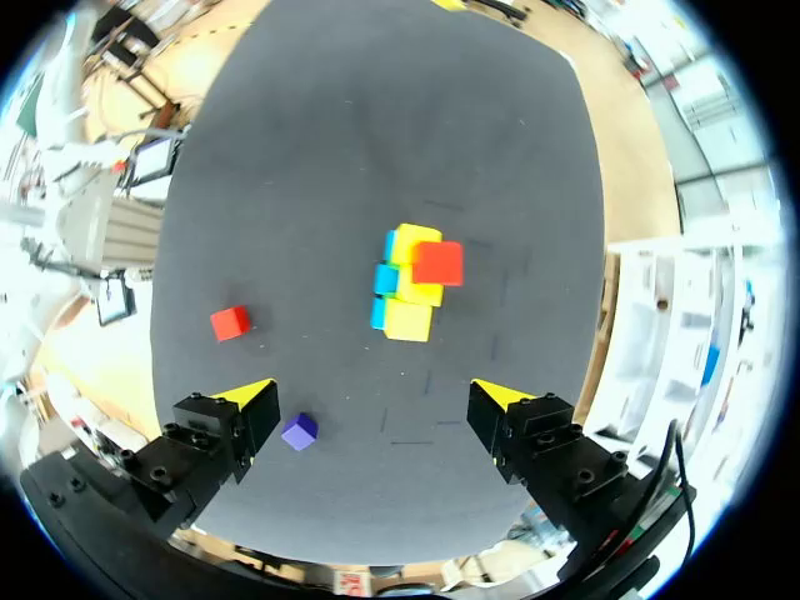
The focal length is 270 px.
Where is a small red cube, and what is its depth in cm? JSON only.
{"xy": [438, 259], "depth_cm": 17.8}
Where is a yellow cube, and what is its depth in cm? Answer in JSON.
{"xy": [406, 319], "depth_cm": 20.7}
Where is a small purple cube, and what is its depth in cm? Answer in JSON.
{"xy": [301, 430], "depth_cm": 25.9}
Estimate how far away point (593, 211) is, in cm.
32.5
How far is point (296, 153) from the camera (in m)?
0.28
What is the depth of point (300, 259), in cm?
28.2
